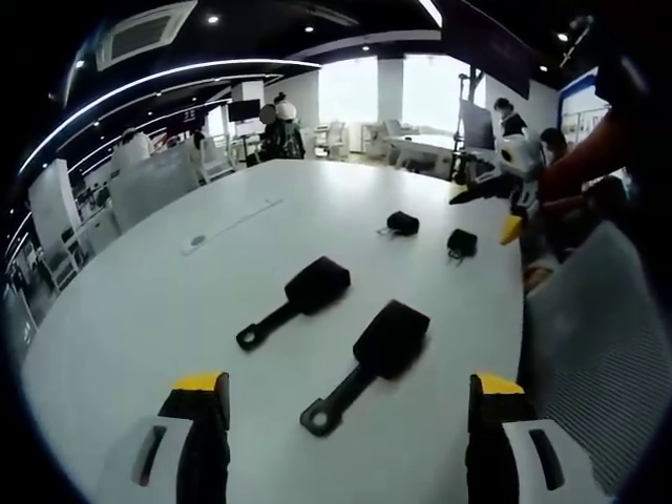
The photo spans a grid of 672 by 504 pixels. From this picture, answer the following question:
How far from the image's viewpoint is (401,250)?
13.73 inches

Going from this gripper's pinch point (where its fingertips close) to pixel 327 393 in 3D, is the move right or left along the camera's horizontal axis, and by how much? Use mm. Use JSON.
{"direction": "left", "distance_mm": 21}

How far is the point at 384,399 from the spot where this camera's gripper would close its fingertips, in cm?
9.1

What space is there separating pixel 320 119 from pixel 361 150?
129.1cm

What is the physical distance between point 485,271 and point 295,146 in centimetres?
304.6

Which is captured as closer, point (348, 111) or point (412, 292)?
point (412, 292)

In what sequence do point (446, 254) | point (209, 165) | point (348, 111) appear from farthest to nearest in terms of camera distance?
point (348, 111) → point (209, 165) → point (446, 254)

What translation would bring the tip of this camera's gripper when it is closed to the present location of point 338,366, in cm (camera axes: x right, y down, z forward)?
(-1.1, 3.9, 8.8)

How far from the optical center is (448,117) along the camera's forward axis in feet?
9.820

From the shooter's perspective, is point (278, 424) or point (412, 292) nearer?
point (278, 424)

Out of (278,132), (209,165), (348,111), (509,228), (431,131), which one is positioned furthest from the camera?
(348,111)

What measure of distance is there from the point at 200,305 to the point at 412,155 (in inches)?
99.90

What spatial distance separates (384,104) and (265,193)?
13.926 ft

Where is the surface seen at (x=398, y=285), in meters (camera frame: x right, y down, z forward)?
(0.069, 0.023, 0.289)

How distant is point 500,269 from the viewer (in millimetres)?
306

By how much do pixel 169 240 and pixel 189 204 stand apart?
0.275 meters

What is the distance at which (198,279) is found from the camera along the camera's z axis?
30.8 centimetres

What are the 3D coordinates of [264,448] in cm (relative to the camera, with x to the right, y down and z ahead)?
(-7.2, 15.8, 13.6)

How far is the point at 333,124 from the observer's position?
11.735 ft

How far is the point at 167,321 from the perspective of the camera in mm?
239

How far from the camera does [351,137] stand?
13.388 feet

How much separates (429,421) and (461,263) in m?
0.246

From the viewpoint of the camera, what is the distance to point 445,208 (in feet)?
1.579

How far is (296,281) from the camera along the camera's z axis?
0.861 ft

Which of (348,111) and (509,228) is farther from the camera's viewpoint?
(348,111)

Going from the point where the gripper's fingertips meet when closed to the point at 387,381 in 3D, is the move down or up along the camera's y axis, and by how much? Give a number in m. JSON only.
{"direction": "down", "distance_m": 0.049}

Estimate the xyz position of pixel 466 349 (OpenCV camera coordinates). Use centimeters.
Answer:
(13.2, 8.9, 20.7)
